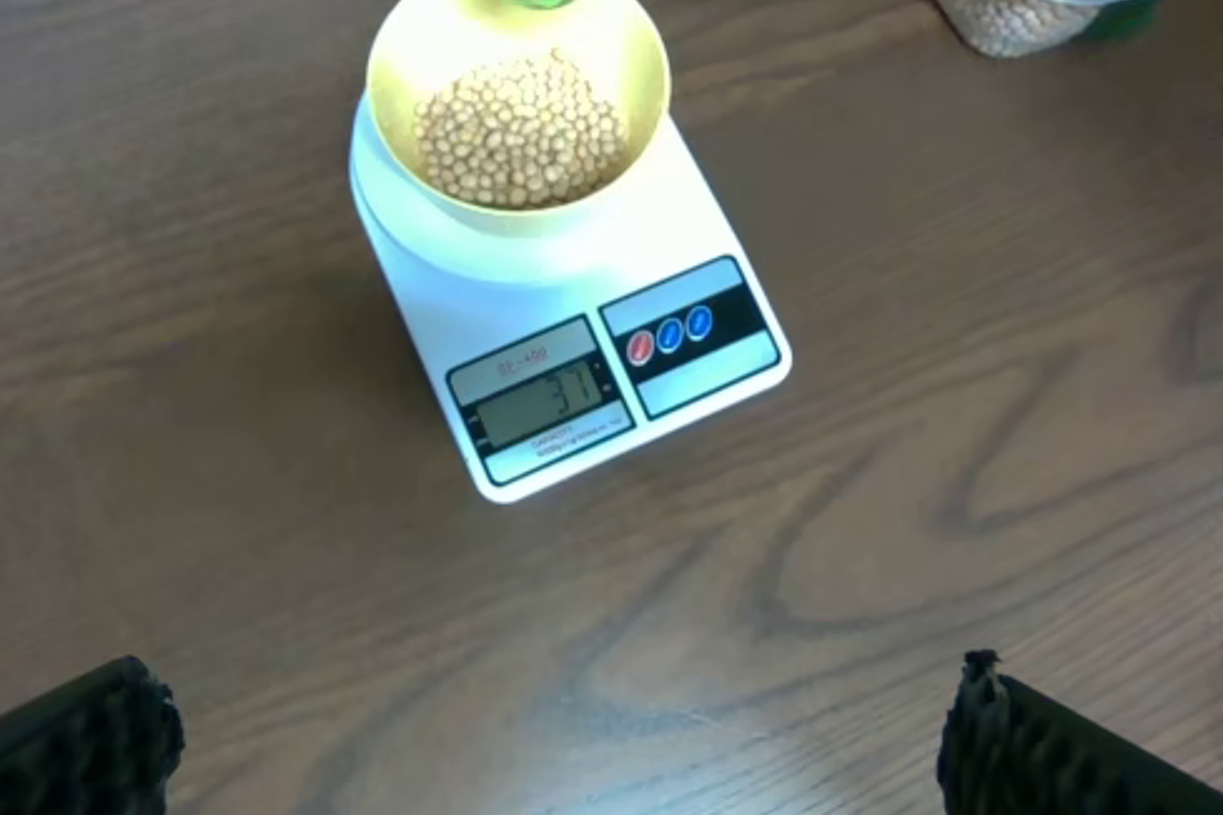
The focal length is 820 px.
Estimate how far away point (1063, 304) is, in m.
0.388
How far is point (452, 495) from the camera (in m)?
0.360
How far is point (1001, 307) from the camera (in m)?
0.387
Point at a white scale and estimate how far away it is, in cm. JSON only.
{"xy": [597, 332], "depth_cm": 35.8}
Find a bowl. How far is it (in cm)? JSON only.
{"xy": [457, 28], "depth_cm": 34.3}
